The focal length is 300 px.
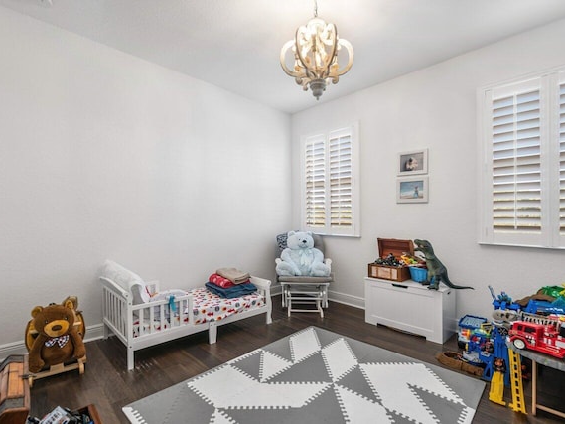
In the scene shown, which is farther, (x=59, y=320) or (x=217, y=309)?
(x=217, y=309)

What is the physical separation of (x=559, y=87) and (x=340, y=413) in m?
3.04

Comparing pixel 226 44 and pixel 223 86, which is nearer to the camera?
pixel 226 44

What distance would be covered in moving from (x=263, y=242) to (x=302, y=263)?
75 cm

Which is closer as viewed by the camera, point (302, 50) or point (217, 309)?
point (302, 50)

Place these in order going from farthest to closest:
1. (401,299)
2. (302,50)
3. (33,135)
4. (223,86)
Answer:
(223,86)
(401,299)
(33,135)
(302,50)

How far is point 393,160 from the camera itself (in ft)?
11.7

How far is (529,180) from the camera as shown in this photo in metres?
2.64

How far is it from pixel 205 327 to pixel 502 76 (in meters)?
3.62

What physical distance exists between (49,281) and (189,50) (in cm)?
251

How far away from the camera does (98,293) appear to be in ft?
9.24

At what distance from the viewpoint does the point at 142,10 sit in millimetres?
2364

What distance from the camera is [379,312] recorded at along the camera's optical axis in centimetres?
326

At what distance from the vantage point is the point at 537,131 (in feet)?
8.53

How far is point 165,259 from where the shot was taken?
10.7 feet

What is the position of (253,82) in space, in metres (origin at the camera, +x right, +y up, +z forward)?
(-0.36, 1.59, 3.65)

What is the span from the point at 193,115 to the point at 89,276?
2.06 metres

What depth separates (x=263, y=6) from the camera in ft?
7.57

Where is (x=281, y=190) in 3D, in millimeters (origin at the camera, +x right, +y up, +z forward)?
(-21, 337, 4599)

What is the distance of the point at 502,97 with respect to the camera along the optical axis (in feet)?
9.15

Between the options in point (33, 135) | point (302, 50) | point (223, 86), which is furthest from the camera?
point (223, 86)

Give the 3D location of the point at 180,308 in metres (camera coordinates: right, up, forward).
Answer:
(-0.92, -0.86, 2.63)

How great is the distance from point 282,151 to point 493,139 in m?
2.68
